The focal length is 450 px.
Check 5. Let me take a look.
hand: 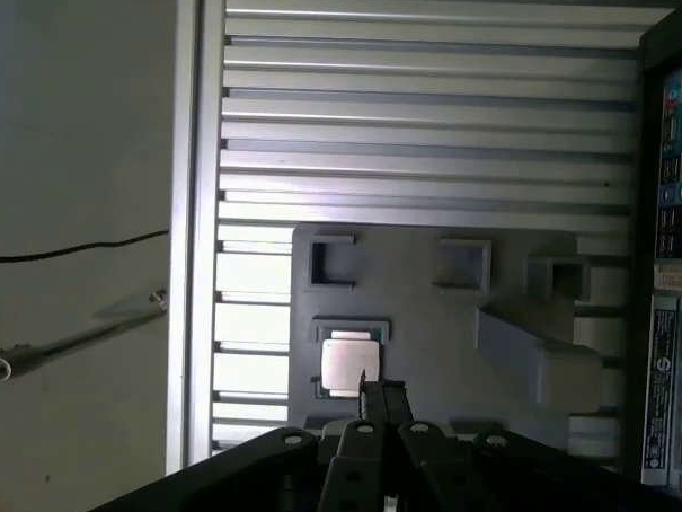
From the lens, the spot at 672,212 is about 0.303 m away.
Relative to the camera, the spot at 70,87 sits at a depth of 1.193 m.
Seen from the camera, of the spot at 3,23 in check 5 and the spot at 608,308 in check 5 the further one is the spot at 3,23 in check 5.
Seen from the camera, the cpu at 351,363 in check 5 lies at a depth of 0.326 m.
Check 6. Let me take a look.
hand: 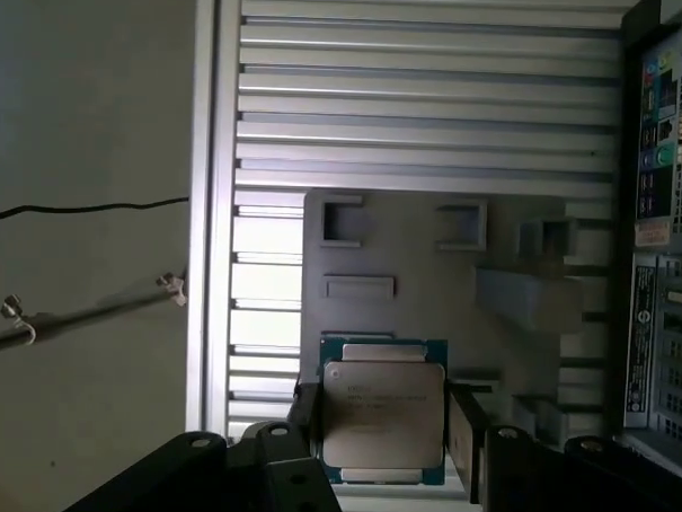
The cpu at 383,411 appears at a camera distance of 0.155 m.
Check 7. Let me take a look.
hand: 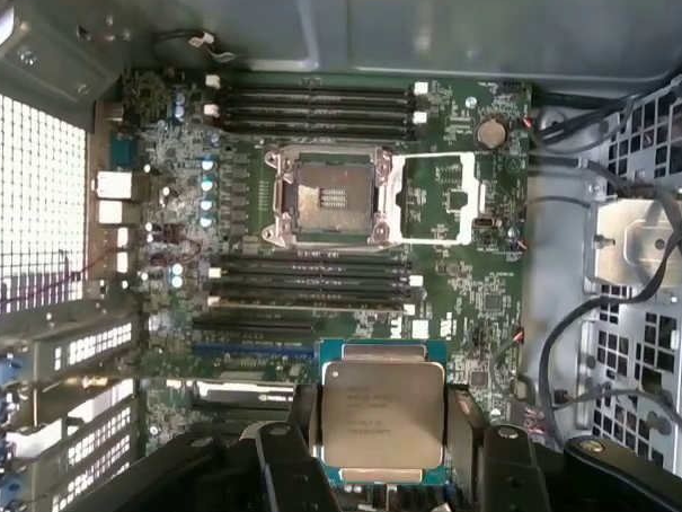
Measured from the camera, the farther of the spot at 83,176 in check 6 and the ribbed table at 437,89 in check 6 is the spot at 83,176 in check 6.
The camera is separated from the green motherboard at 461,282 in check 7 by 0.331 m.
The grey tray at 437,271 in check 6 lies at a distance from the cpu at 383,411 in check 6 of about 0.228 m.
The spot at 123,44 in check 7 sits 0.284 m from the camera.
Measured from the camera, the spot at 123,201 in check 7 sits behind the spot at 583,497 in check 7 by 0.210 m.
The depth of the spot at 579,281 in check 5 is 0.300 m.
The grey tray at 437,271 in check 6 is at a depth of 0.369 m.
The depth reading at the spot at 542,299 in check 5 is 0.305 m.
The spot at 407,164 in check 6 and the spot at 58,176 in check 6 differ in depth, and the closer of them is the spot at 407,164 in check 6.
